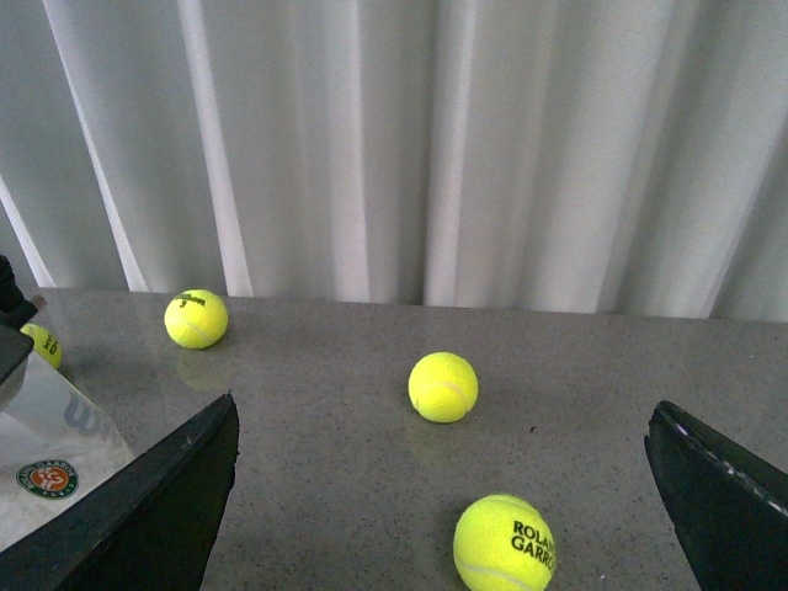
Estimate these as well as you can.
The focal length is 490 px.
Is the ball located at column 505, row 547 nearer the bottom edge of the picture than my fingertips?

yes

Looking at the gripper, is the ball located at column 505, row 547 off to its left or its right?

right

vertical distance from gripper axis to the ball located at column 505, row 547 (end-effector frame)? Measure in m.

down 0.215

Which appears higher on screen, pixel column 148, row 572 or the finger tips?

the finger tips

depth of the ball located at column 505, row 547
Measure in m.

0.304

